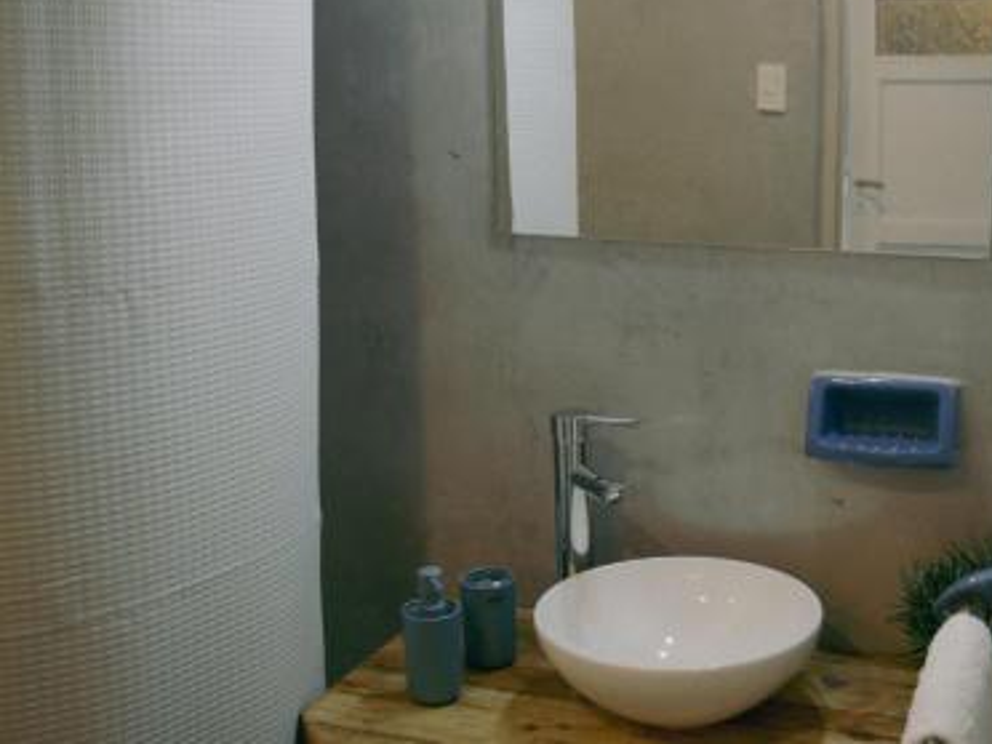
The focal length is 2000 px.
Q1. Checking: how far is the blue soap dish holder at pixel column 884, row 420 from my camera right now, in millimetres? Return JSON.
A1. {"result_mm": 2369}

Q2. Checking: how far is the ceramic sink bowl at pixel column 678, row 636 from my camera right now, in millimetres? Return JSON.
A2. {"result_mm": 2368}

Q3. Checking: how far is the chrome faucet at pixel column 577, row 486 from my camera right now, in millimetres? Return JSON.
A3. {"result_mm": 2399}

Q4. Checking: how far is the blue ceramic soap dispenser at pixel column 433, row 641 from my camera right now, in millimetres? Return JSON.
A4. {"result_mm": 2266}

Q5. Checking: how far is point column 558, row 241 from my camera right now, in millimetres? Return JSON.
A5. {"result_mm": 2468}

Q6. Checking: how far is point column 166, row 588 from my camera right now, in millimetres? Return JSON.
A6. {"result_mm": 2080}

